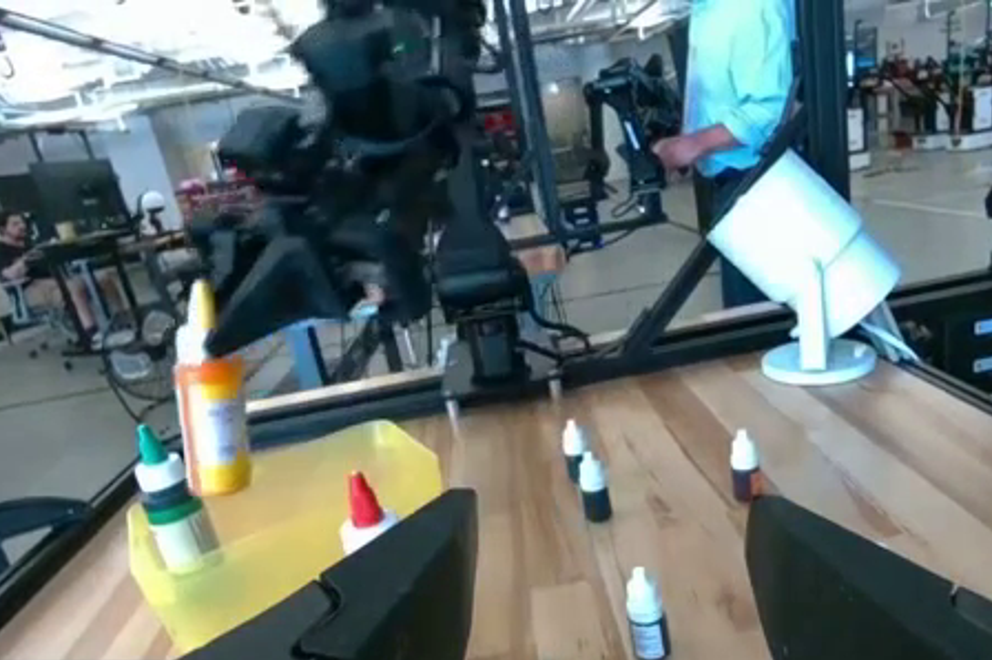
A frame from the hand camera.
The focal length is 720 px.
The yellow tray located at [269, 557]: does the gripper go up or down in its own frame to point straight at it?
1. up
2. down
2
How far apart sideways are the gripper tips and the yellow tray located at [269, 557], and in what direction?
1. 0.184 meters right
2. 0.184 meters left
2
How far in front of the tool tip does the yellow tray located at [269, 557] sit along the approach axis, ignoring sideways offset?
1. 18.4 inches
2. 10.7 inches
2
